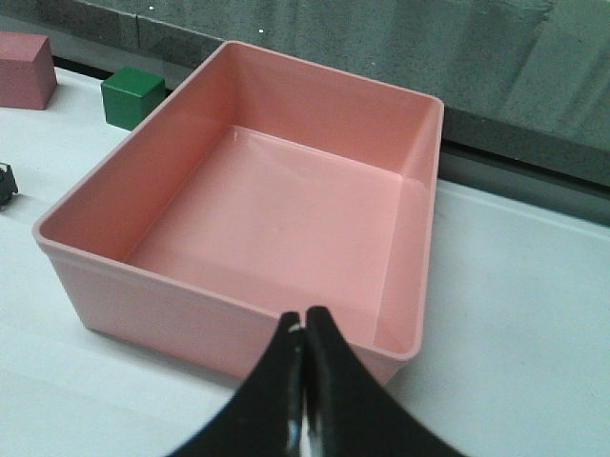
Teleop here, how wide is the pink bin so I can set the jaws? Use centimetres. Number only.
23.7
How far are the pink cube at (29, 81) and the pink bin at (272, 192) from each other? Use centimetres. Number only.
28.3
